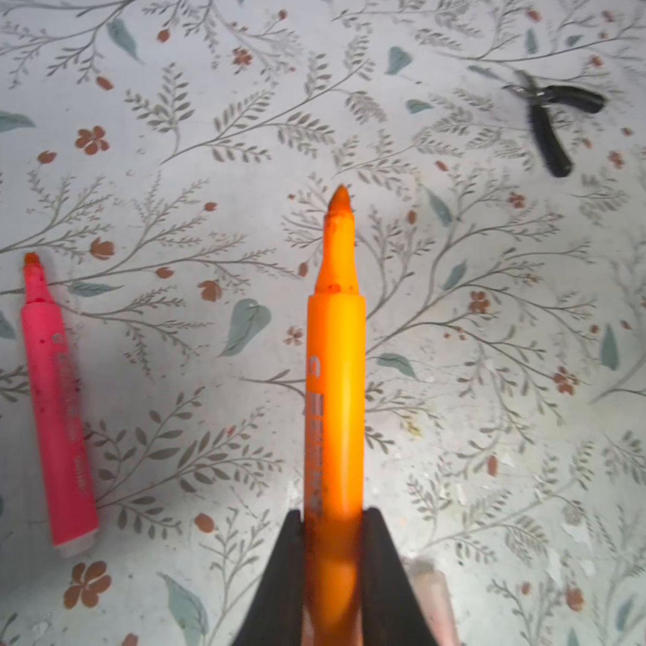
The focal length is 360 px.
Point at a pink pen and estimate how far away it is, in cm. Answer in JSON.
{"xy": [56, 403], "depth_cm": 15.1}
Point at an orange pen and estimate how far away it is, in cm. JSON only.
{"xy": [334, 364], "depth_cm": 8.6}
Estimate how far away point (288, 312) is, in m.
0.20
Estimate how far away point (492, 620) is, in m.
0.19
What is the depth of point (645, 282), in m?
0.28
